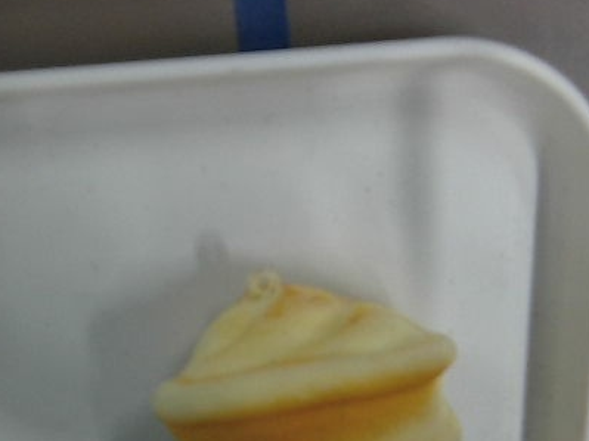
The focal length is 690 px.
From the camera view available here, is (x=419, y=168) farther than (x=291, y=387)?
Yes

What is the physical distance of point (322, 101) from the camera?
13.5 cm

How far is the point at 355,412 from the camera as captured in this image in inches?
4.76

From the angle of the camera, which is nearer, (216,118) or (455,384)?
(216,118)

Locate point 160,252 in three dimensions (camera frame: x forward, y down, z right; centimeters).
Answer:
(14.2, 0.7, -2.8)

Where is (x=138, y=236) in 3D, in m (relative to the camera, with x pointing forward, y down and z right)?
(0.140, 0.003, -0.032)

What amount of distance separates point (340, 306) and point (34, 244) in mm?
64

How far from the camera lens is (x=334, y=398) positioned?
0.12 metres

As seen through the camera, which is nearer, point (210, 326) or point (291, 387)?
point (291, 387)

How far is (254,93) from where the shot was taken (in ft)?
0.44

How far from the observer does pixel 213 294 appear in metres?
0.14

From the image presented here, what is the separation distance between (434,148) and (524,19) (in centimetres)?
2.9

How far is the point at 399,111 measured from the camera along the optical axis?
13.7cm

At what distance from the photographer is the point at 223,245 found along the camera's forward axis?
0.14 metres

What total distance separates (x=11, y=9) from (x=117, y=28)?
0.064 feet

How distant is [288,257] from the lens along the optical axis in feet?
0.47

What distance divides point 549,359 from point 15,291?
4.59 inches

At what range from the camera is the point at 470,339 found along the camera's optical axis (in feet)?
0.50

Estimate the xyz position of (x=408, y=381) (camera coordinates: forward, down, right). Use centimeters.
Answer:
(12.4, 2.9, 2.1)

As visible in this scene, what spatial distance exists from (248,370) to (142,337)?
32 millimetres

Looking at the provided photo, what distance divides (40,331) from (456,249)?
90mm
